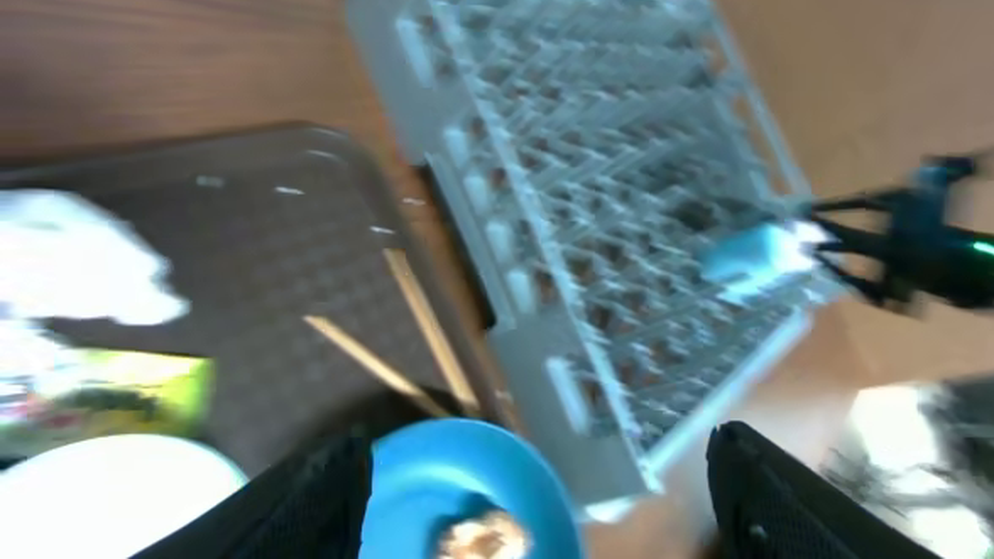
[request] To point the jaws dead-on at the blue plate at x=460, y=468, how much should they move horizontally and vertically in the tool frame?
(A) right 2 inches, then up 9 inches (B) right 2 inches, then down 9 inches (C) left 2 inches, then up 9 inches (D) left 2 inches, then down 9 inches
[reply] (D)
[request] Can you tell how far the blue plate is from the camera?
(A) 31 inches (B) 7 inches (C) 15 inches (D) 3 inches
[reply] (C)
